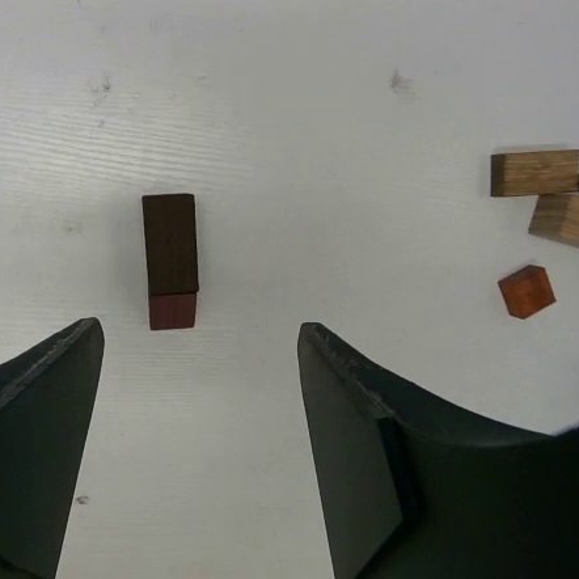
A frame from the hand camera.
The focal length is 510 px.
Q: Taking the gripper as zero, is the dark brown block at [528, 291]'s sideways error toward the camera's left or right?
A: Right.
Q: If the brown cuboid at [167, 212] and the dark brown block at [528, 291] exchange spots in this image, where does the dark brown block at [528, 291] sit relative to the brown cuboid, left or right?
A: Left.
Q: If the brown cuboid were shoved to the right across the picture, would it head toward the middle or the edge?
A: The middle.
